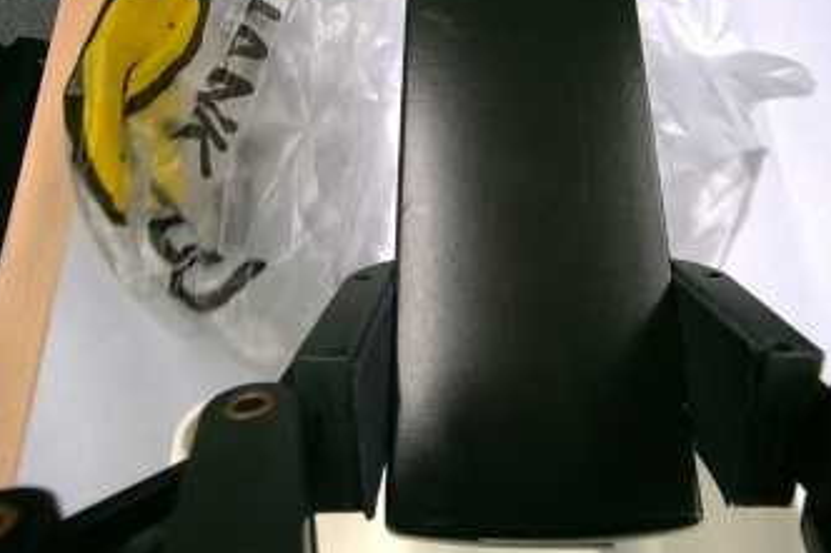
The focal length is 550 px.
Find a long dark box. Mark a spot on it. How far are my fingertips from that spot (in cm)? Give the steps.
Where the fingertips would meet: pixel (529, 304), depth ≈ 11.2 cm
Long dark box: pixel (541, 439), depth ≈ 8.4 cm
Forward = object depth - fingertip depth = 8.4 - 11.2 = -2.8 cm
Right of the fingertips ≈ 0.0 cm
Down from the fingertips ≈ 1.9 cm
Straight-line distance = sqrt(forward^2 + right^2 + down^2) = sqrt((-2.8)^2 + 0.0^2 + 1.9^2) = 3.4 cm
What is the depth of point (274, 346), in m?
0.16
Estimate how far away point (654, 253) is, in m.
0.09
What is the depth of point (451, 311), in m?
0.09
